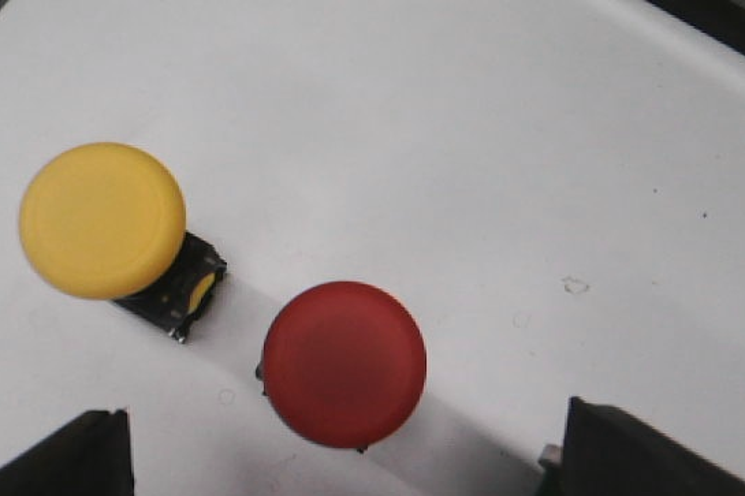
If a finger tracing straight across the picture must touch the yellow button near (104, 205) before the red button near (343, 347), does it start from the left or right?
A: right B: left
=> B
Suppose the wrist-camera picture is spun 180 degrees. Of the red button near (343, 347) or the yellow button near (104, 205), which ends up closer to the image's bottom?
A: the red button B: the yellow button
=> B
